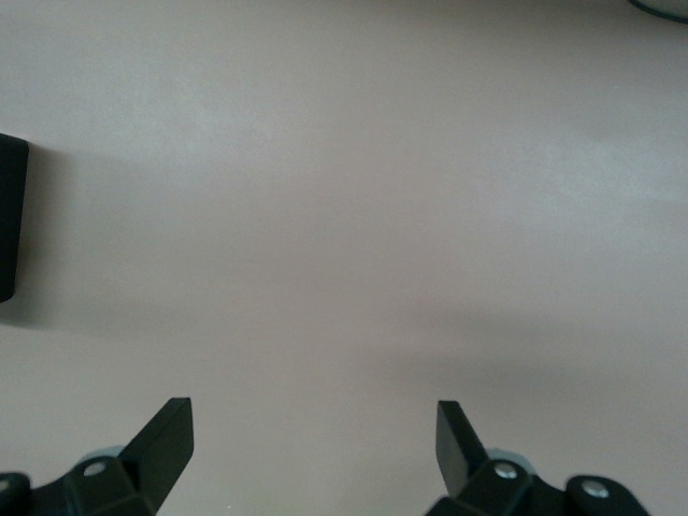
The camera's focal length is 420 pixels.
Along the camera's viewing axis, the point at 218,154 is 55.1 cm out.
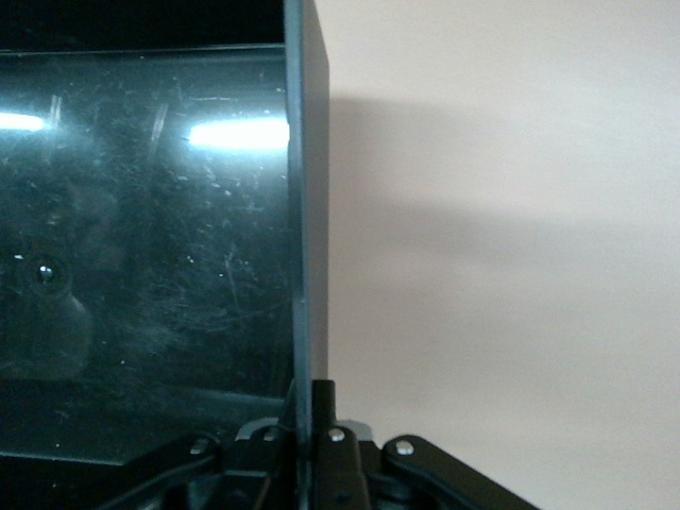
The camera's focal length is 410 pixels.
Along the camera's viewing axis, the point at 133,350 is 22.0 cm out.
